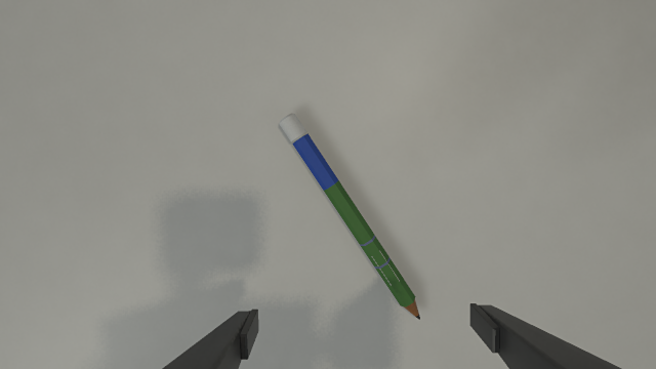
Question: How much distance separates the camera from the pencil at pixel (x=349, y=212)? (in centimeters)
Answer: 17.3 centimeters, roughly.

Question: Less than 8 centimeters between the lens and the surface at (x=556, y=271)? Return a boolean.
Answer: false

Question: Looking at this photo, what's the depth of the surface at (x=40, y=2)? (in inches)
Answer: It's 6.7 inches away.

